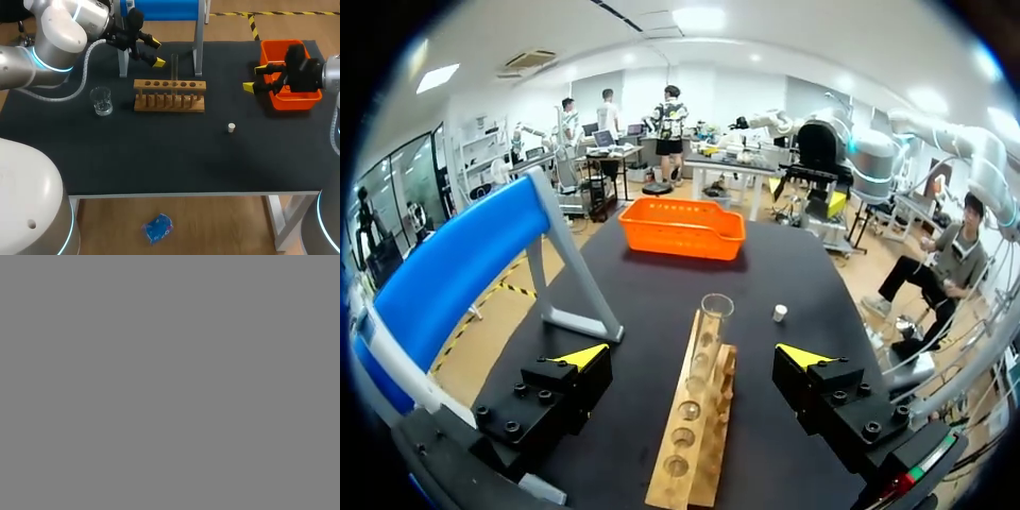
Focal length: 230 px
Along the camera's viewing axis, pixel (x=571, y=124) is two hundred forty-five centimetres out.
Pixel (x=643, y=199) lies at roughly fifty-nine centimetres from the camera.
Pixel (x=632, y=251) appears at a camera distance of fifty-four centimetres.
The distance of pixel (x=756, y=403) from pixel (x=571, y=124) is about three hundred sixty-two centimetres.
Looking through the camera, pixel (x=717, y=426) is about twenty-three centimetres away.
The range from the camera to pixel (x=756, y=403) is twenty-six centimetres.
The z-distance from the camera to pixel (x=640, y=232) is fifty-one centimetres.
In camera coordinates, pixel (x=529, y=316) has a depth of thirty-five centimetres.
